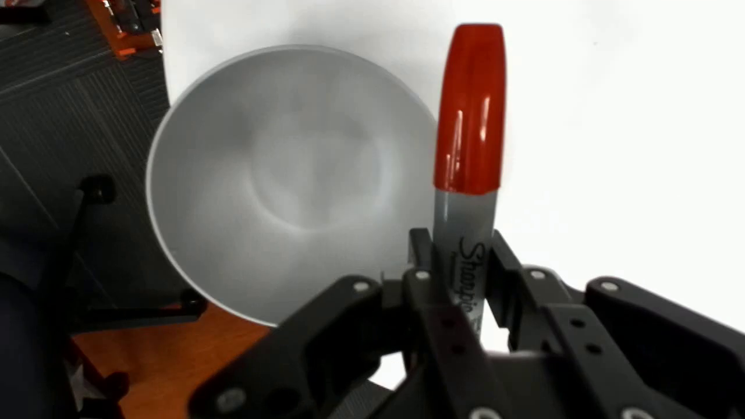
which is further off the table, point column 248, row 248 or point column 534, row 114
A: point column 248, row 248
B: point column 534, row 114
A

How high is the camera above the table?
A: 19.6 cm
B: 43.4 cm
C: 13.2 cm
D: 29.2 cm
D

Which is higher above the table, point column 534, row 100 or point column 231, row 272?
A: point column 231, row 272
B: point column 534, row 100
A

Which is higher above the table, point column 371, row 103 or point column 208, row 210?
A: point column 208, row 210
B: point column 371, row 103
A

